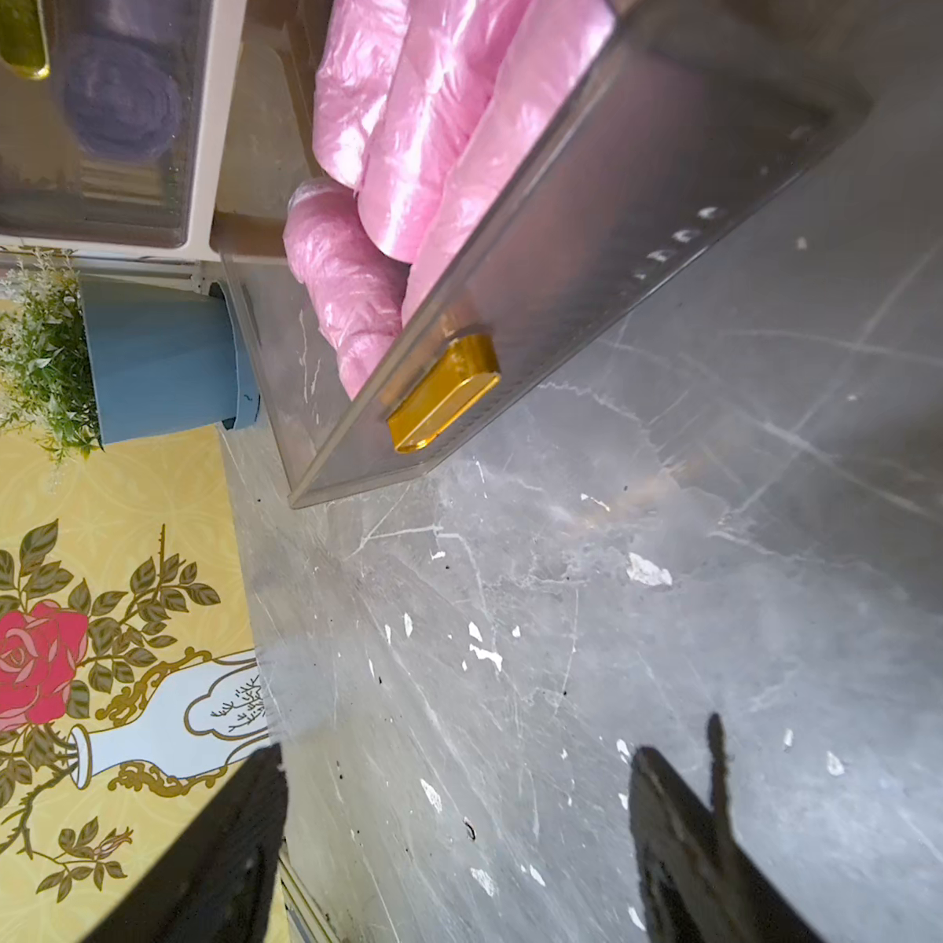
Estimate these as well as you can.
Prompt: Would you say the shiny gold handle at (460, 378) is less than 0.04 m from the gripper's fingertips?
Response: no

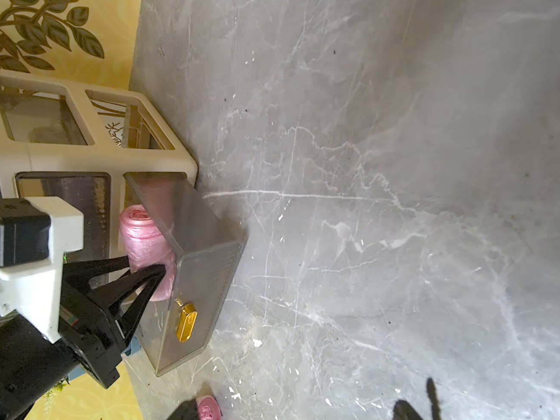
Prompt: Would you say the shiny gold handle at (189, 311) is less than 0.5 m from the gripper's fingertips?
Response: yes

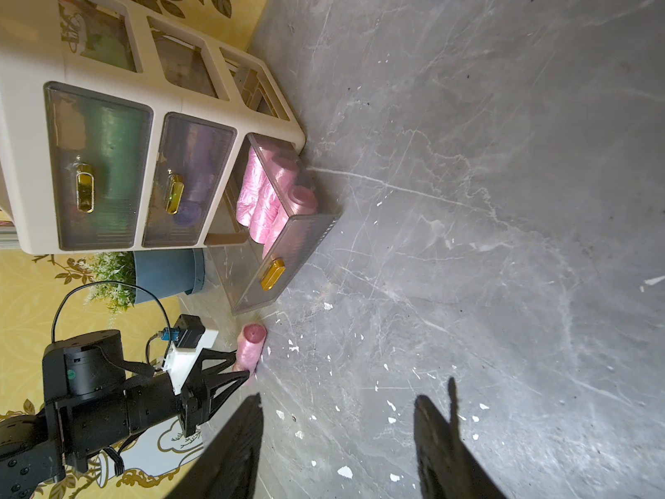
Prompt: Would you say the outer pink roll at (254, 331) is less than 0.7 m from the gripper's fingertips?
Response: yes

